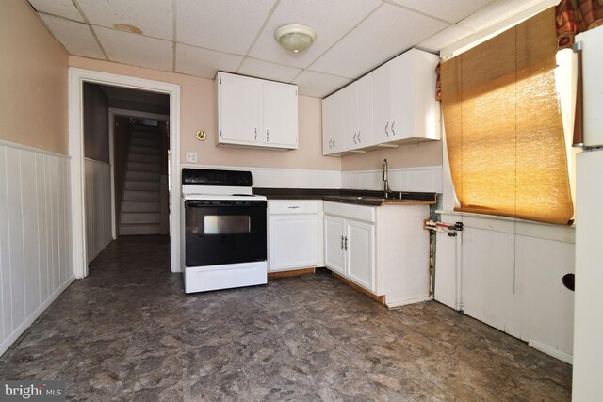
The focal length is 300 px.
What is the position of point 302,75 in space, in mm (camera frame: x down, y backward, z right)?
(-1314, -3096, 15)

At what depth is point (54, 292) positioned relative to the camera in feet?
7.70

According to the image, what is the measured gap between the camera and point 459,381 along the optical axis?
143 centimetres

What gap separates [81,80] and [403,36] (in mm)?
2976

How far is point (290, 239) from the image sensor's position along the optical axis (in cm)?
304

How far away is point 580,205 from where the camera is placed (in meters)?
0.89

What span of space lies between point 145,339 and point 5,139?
4.65 ft

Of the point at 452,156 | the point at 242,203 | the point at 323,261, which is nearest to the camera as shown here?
the point at 452,156

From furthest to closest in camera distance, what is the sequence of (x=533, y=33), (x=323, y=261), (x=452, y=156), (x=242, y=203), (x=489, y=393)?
1. (x=323, y=261)
2. (x=242, y=203)
3. (x=452, y=156)
4. (x=533, y=33)
5. (x=489, y=393)

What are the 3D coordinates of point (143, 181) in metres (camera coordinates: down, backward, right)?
(-0.42, -6.27, -3.35)

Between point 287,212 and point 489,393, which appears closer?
point 489,393

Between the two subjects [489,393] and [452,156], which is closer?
[489,393]

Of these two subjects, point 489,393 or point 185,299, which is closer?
point 489,393

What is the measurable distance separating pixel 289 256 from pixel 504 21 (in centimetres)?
256

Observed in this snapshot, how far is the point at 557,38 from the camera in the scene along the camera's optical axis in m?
1.61

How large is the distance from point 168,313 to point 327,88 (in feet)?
9.27

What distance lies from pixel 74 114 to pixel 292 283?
8.74 feet

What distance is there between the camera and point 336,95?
346 centimetres

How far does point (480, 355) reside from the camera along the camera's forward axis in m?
1.66

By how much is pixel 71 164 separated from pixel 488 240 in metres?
3.67

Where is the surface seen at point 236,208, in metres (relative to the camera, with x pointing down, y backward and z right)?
(0.07, -2.67, -0.58)

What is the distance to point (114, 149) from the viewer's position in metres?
5.05

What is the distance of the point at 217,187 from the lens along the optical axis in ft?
10.2
